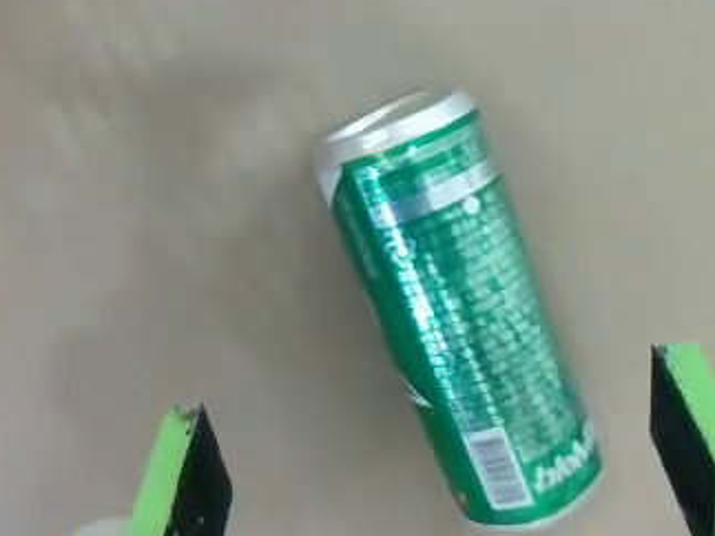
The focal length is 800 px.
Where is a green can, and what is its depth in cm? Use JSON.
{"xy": [410, 180], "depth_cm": 21.8}
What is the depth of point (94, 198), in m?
0.260
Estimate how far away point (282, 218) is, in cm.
27.3
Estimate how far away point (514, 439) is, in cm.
23.9
